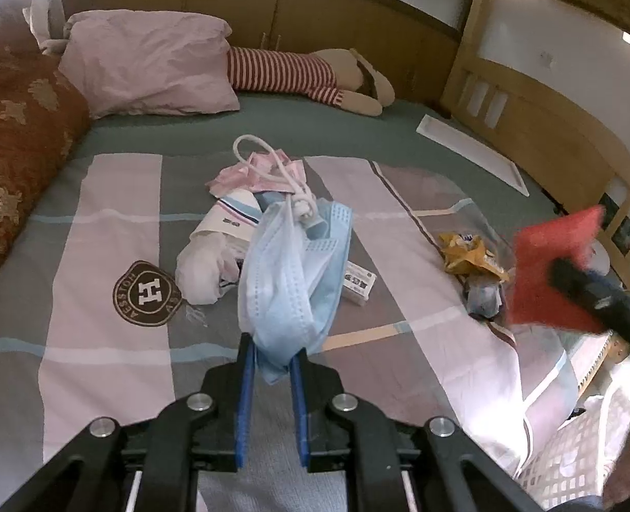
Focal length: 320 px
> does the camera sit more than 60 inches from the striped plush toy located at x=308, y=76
no
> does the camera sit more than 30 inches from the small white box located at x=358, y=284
no
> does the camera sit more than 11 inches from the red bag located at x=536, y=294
no
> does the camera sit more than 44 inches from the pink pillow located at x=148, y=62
no
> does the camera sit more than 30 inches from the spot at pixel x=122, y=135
no
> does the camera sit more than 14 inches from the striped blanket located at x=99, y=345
no
